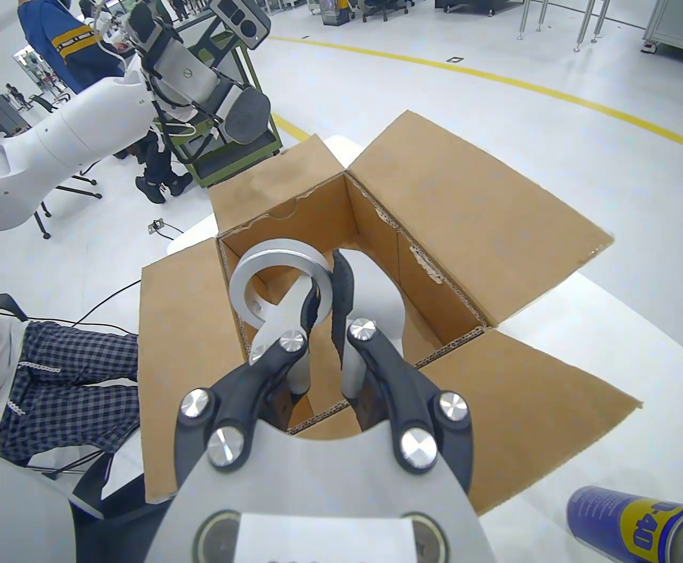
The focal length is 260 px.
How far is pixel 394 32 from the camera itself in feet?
9.657

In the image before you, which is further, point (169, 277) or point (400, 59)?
point (400, 59)

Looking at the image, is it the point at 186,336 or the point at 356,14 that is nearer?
the point at 186,336

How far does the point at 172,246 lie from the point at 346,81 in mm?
2540

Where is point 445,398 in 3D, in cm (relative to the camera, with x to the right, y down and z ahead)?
(3.2, 3.6, 6.9)

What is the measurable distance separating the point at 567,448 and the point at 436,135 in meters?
0.330

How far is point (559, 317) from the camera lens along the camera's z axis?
351mm

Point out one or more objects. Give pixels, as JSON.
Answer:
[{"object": "round metal ring", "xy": [255, 288]}]

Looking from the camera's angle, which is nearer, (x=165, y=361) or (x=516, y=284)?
(x=516, y=284)

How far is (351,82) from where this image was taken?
2360 mm

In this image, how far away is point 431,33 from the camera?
271.1 centimetres

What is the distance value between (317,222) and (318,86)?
2.659m

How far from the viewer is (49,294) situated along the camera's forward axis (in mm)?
1654

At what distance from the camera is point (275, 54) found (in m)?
3.282

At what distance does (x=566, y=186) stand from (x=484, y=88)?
120.0 centimetres

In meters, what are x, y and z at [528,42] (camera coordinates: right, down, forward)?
(1.946, -2.217, 2.183)

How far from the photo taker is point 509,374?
163 millimetres

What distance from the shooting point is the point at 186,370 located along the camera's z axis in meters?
0.278
